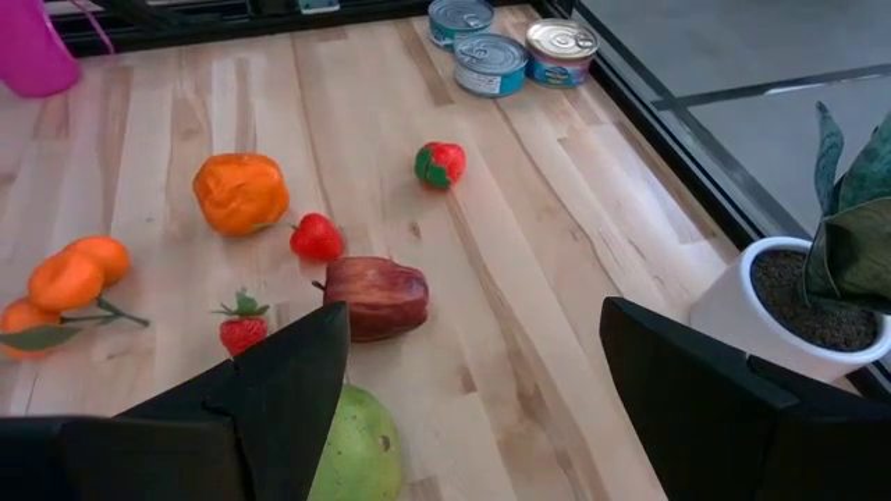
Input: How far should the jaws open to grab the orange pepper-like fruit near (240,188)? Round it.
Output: 7 centimeters
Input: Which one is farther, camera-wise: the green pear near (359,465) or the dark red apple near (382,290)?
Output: Probably the dark red apple.
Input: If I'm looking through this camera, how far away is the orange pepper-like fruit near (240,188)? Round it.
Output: Looks like 36 centimeters.
